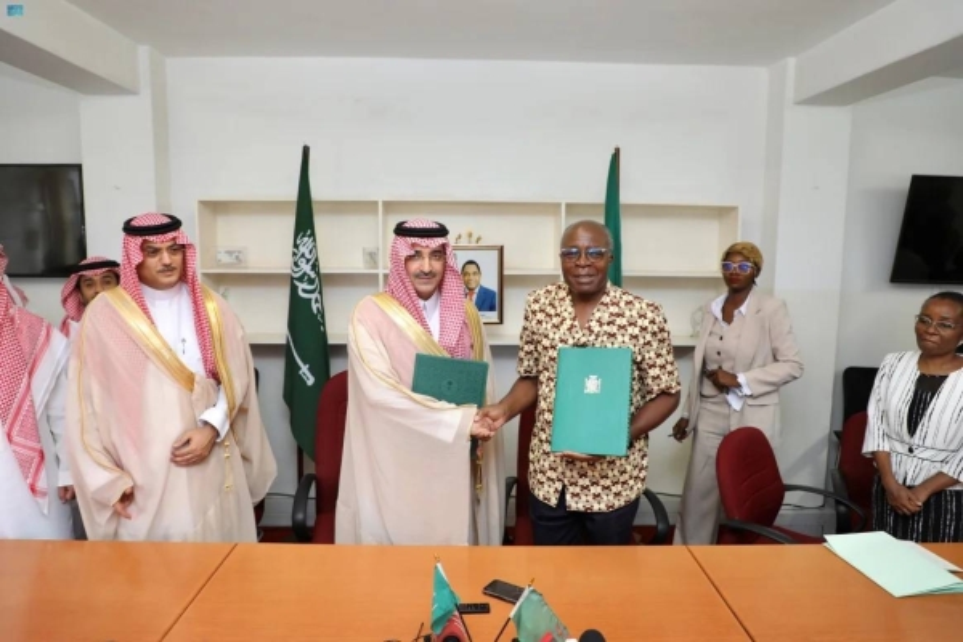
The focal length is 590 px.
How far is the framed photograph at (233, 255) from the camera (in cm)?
372.5
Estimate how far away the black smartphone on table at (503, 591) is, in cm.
144.6
